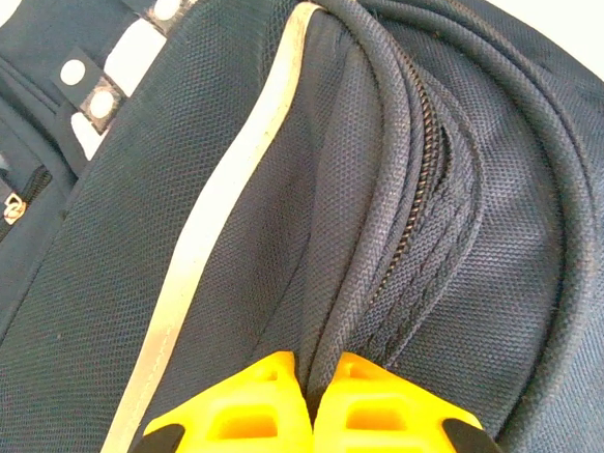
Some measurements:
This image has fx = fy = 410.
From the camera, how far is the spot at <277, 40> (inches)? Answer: 4.0 inches.
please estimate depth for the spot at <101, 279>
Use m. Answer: 0.128 metres.
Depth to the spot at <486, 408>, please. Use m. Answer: 0.084 metres.
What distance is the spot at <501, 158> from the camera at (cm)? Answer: 8.8 centimetres.
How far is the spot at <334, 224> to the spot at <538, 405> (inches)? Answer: 2.2 inches.
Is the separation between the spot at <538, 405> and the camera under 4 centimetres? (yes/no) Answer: No.
